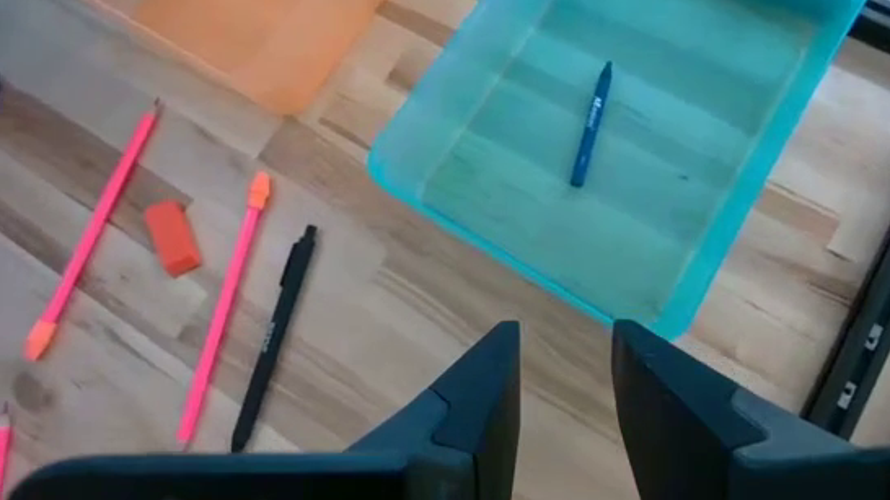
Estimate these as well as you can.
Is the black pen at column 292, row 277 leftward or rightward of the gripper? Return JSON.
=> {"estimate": "left"}
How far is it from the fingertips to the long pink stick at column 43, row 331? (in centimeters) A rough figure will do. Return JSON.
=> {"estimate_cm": 39}
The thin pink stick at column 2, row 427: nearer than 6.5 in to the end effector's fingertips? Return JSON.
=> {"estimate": false}
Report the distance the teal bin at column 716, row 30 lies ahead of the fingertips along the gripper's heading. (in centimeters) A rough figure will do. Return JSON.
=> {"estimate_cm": 30}
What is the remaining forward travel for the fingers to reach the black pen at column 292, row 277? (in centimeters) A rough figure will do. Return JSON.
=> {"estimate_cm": 21}
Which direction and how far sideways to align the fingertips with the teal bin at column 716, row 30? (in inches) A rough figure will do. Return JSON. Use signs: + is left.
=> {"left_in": -5}
